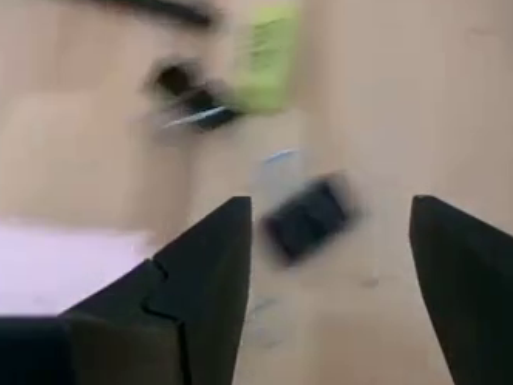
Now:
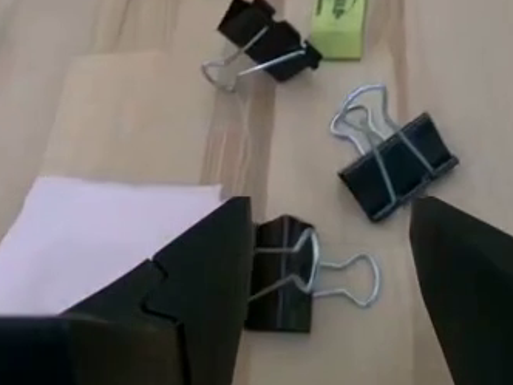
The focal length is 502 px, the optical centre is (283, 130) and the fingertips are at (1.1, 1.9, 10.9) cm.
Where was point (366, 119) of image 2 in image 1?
[284, 172]
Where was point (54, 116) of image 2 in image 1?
out of view
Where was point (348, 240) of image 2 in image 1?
[261, 283]
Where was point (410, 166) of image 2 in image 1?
[319, 219]
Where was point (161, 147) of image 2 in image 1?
[93, 190]
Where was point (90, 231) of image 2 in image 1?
[26, 272]
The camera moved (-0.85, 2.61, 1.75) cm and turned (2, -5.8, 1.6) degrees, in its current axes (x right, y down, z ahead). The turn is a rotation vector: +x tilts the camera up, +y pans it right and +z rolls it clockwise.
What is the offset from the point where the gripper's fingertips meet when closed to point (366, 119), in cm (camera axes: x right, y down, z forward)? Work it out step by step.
Match in image 1: (284, 172)
Lens distortion: small
Corrected for the turn = (284, 172) rotated by (-2, 5.8, -1.6) degrees = (337, 189)
Parallax in y = 189 - 119 = 70 px
Pixels from centre = 189 - 130 = 59 px
Depth = (focal length * move down - pixels from centre * move ahead) / parallax = (502 * 2.61 - 59 * 1.75) / 70 = (1310.22 - 103.25) / 70 = 1206.97 / 70 = 17.2 cm
Right of the camera = (x - centre x) * depth / focal length = (366 - 283) * 17.2 / 502 = 2.8 cm
Down from the camera = (y - centre y) * depth / focal length = (119 - 130) * 17.2 / 502 = -0.4 cm
From the fingertips = (right, down, depth) - fingertips = (2.8, -0.4, 17.2) - (1.1, 1.9, 10.9) = (1.7, -2.3, 6.3) cm
Is that point where the fingertips would close? no
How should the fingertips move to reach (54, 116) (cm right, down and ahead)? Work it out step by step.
Match in image 1: out of view, so can't triangulate
Depth ~ 20.6 cm
Right of the camera = (x - centre x) * depth / focal length = (54 - 283) * 20.6 / 502 = -9.4 cm
Down from the camera = (y - centre y) * depth / focal length = (116 - 130) * 20.6 / 502 = -0.6 cm
From the fingertips = (right, down, depth) - fingertips = (-9.4, -0.6, 20.6) - (1.1, 1.9, 10.9) = (-10.5, -2.5, 9.7) cm
Is that point where the fingertips would close? no
